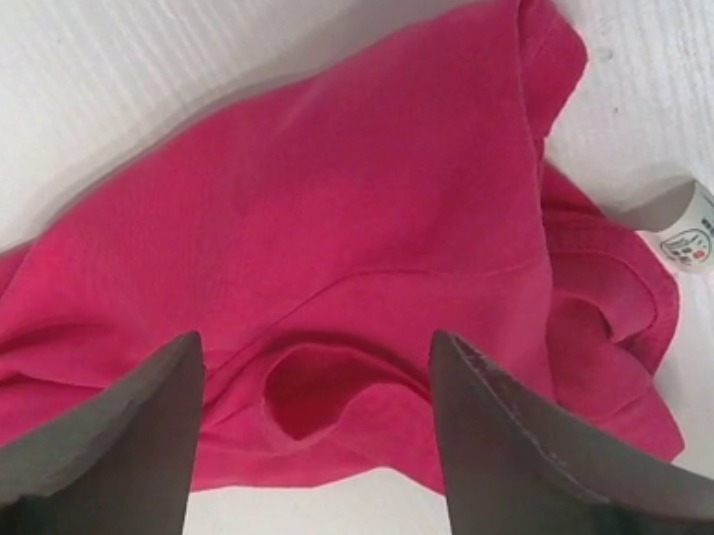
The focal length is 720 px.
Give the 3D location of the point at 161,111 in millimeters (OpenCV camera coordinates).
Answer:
(-68, -54, 246)

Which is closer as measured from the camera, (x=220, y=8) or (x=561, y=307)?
(x=220, y=8)

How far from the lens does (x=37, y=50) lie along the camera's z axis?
0.784 feet

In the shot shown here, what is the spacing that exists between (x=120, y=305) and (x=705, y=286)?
8.34 inches

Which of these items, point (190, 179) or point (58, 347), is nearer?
point (190, 179)

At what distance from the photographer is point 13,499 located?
2.50 inches

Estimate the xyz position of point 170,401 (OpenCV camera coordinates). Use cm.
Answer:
(-3.0, 2.1, 11.3)

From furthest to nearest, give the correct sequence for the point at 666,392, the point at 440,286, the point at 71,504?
the point at 666,392 > the point at 440,286 > the point at 71,504

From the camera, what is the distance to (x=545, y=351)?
25.1 cm

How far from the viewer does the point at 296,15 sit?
0.218 metres

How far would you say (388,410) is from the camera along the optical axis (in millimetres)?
275

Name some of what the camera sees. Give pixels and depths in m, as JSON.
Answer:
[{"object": "small white label", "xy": [692, 231], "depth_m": 0.227}]

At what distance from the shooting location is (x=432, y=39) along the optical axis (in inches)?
7.29

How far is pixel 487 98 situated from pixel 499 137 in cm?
1.0

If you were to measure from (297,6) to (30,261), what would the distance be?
148mm

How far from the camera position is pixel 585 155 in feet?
0.759

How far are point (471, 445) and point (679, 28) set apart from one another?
0.149m

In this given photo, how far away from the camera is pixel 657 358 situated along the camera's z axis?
0.268m
